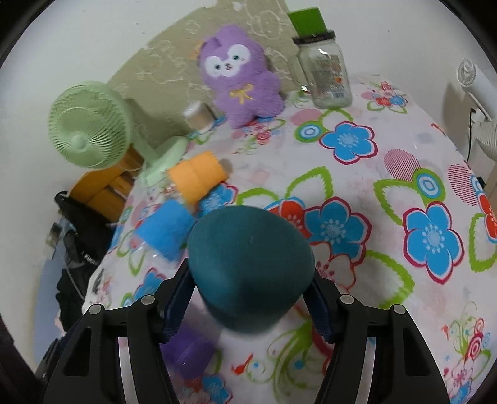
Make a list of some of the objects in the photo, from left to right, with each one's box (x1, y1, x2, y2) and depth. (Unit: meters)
- wooden chair: [69, 147, 143, 222]; 0.673 m
- purple cup: [160, 324, 215, 379]; 0.128 m
- orange cup: [168, 151, 228, 205]; 0.257 m
- white cylindrical container: [183, 101, 215, 134]; 0.407 m
- purple plush toy: [199, 25, 284, 129]; 0.273 m
- glass jar: [293, 31, 352, 108]; 0.210 m

